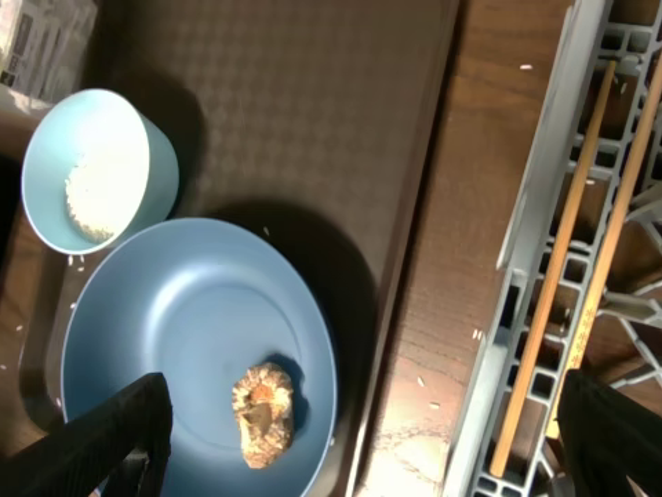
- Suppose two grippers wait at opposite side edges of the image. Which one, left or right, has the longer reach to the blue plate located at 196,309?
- Right.
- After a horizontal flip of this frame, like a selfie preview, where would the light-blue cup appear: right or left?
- Right.
